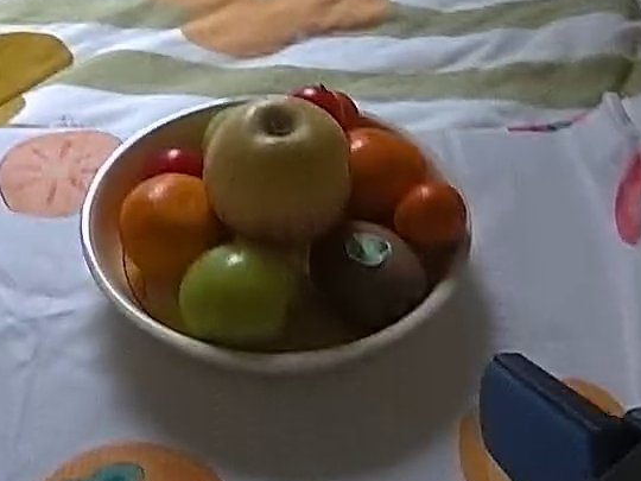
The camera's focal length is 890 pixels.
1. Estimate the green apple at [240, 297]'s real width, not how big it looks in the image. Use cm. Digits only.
5.3
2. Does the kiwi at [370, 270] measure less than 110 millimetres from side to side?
Yes
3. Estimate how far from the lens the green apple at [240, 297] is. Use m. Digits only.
0.393
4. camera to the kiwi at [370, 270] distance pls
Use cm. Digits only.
41.3
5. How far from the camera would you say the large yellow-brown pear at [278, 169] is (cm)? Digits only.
40.5
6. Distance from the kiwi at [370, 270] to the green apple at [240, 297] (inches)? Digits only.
2.6
